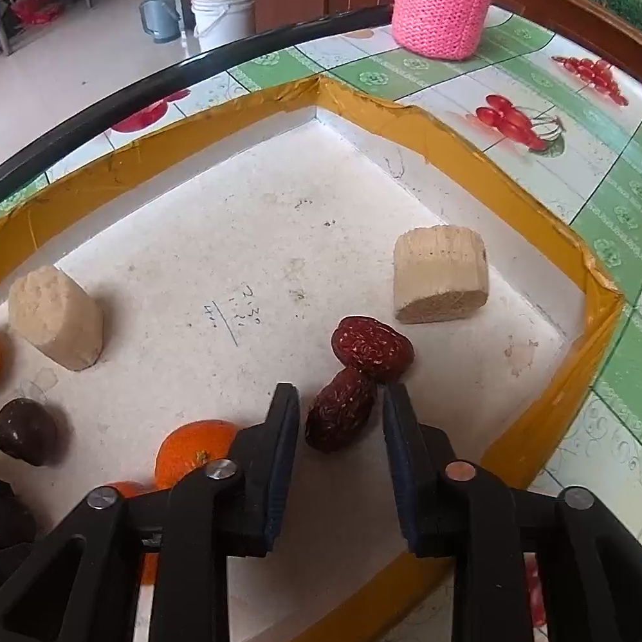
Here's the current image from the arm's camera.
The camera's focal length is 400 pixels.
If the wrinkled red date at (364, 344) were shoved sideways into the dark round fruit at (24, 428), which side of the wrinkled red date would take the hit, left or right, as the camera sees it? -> Left
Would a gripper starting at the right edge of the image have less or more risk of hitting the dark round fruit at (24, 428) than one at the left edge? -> Less
